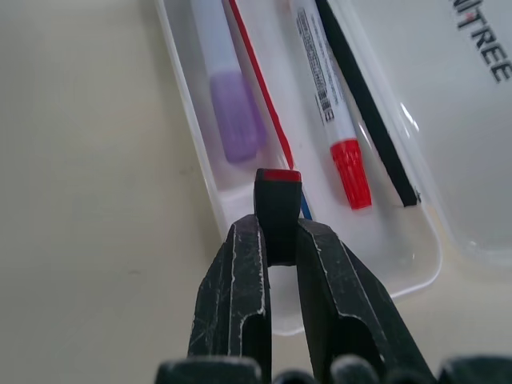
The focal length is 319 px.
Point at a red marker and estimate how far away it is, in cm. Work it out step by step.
Position in the image: (324, 76)
Opposite edges: (319, 106), (344, 100)
Apparent size = sqrt((344 - 319)^2 + (106 - 100)^2) = 26 px
Actual size ≈ 1.2 cm
Distance from the camera = focal length * actual size / apparent size = 319 * 1.2 / 26 = 14.7 cm
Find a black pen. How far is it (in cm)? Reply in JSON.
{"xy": [364, 89], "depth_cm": 15.2}
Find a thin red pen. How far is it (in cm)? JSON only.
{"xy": [260, 80], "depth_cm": 15.4}
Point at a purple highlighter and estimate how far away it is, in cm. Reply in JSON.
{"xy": [230, 105], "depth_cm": 13.8}
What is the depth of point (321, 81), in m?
0.154
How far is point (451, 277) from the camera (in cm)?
14.5
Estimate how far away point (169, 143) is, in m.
0.152
